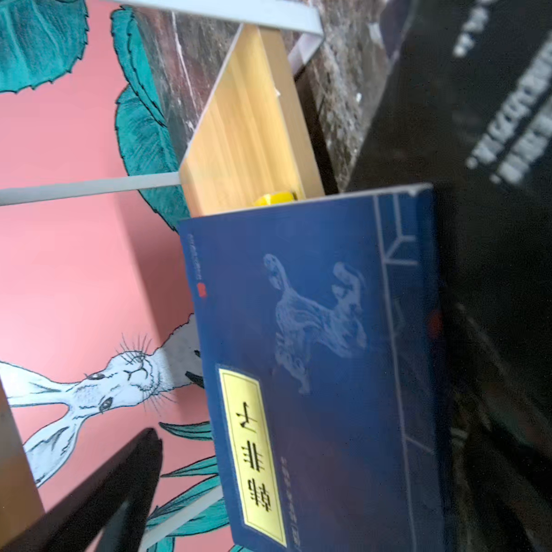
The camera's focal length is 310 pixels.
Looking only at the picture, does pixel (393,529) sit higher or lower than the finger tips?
Lower
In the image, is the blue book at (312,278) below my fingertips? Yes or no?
No
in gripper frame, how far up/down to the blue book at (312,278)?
4.0 cm up
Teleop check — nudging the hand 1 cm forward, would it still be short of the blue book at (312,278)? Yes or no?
Yes
